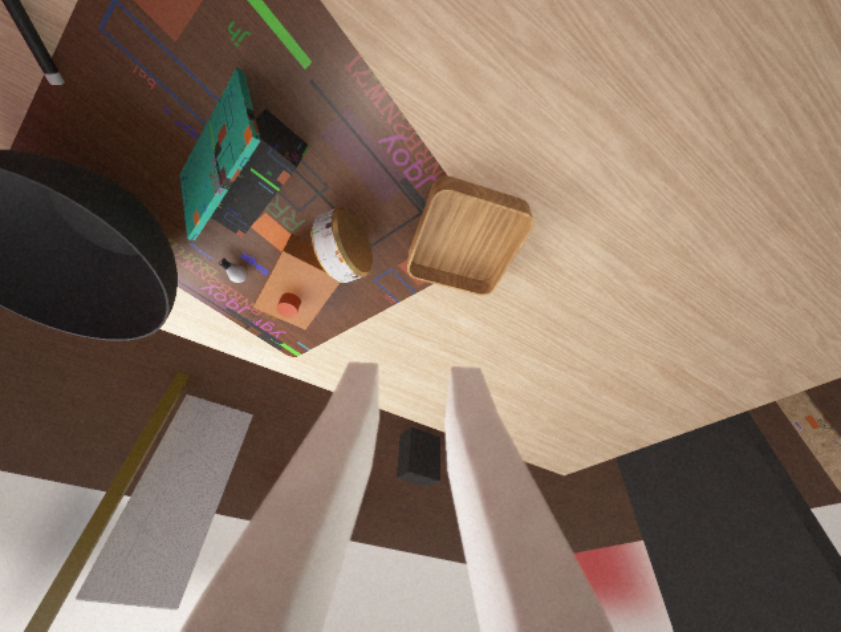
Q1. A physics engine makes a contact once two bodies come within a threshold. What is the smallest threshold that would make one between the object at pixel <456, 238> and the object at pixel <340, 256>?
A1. approximately 1.8 inches

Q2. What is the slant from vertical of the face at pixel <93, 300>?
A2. approximately 28 degrees

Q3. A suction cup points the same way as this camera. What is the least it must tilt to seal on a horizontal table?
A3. approximately 47 degrees

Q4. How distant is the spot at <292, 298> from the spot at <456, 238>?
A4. approximately 9.3 inches

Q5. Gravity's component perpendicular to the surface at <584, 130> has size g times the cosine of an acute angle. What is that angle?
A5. approximately 0 degrees

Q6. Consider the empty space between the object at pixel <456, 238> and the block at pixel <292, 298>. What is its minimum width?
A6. approximately 3.5 inches

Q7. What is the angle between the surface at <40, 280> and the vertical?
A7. approximately 27 degrees

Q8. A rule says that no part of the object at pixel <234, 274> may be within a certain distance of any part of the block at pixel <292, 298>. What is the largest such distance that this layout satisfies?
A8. approximately 1.0 inches

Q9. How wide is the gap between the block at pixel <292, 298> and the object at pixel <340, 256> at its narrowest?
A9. approximately 0.8 inches

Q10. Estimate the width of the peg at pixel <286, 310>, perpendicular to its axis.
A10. approximately 1.1 inches

